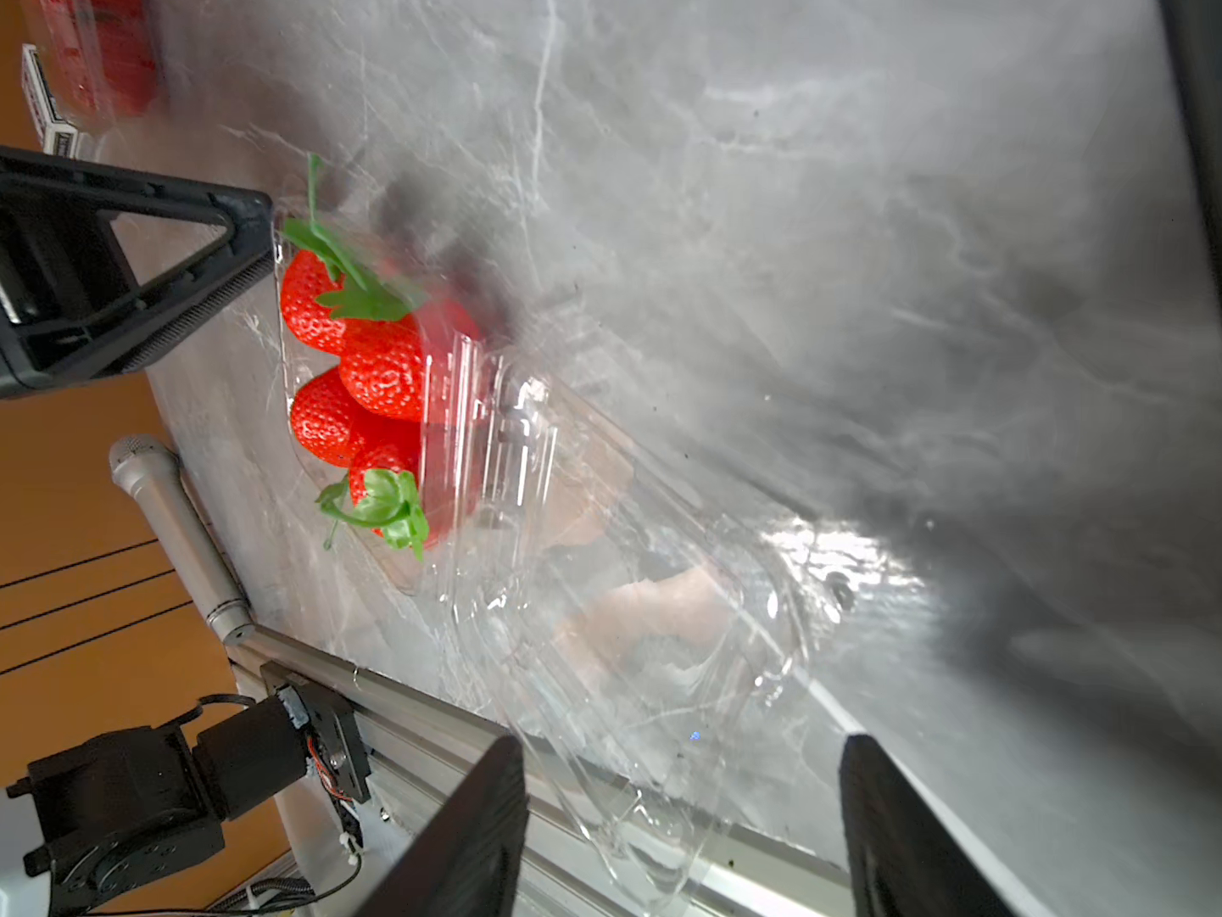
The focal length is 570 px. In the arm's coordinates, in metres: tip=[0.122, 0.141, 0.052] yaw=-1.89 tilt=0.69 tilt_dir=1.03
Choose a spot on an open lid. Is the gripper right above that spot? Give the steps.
Open lid: pixel (660, 651)
Going straight down, the gripper lands at: (812, 635)
Gap right in the picture ≈ -0.044 m
Gap up in the picture ≈ -0.025 m
Picture right, in the arm's axes = (cos(yaw), sin(yaw)) = (cos(-1.89), sin(-1.89)) = (-0.314, -0.949)
Picture up, in the arm's axes = (-sin(yaw), cos(yaw)) = (0.949, -0.314)
Move = gap right * picture right + gap up * picture up = -0.044 * (-0.314, -0.949) + (-0.025) * (0.949, -0.314) = (-0.010, 0.050) m
Goal = tip + move = (0.122, 0.141) + (-0.010, 0.050) = (0.112, 0.191) m
Distance to move = sqrt((-0.010)^2 + 0.050^2) = 0.051 m
Lined up (within 0.02 m)? 0.051 >= 0.02, so no
